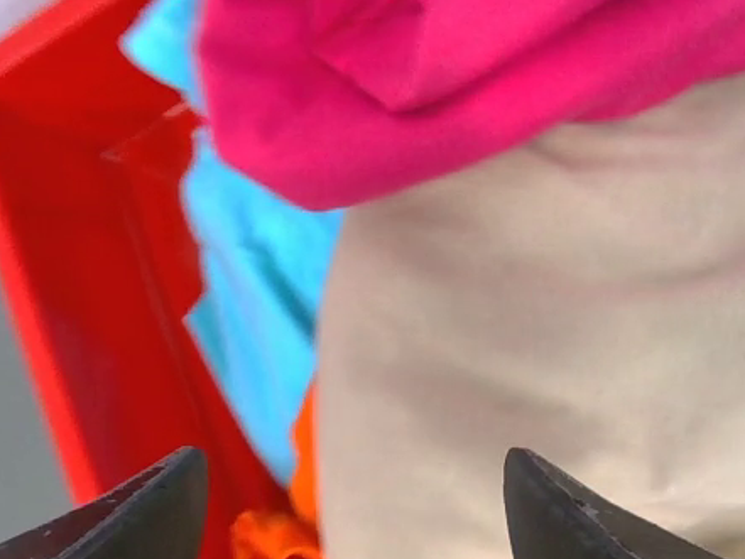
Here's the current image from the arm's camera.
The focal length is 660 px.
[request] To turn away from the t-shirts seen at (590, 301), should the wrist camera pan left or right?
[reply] Left
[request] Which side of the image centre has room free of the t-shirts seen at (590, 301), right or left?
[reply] Left
